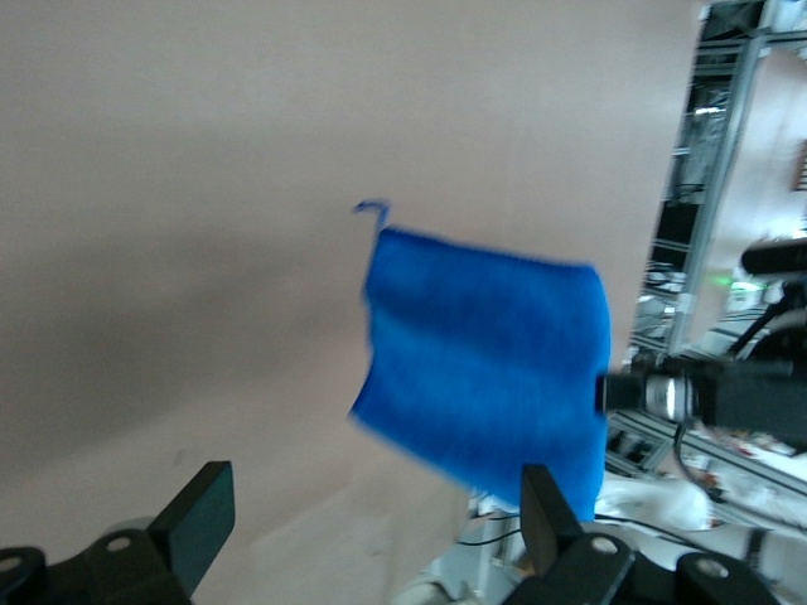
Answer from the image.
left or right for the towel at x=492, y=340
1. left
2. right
2
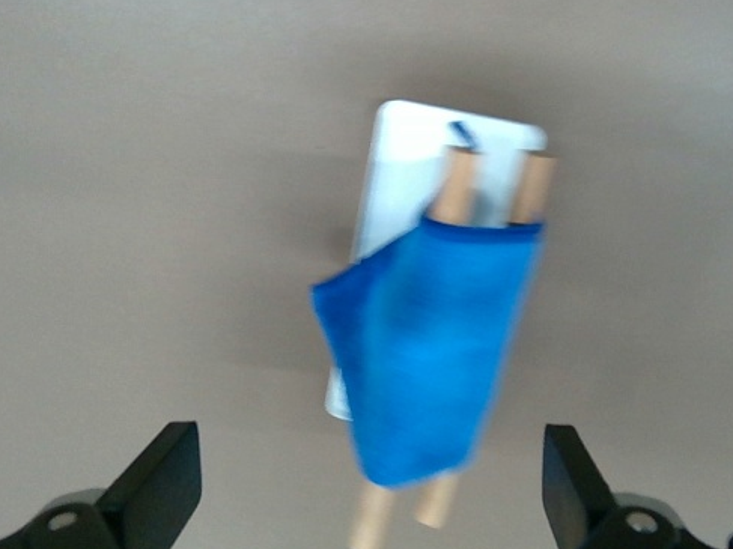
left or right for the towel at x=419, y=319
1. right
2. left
1
